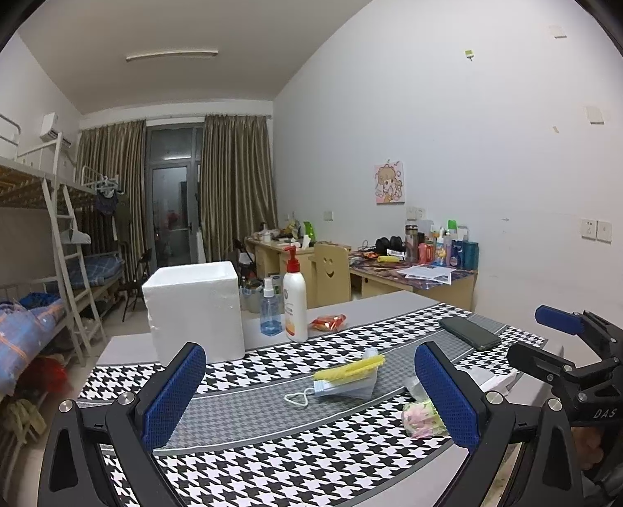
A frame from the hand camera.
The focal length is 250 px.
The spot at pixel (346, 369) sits 11.2 inches from the camera.
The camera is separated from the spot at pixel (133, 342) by 18.0 inches.
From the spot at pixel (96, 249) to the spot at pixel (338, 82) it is 152.2 inches.
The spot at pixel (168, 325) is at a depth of 14.6 inches.
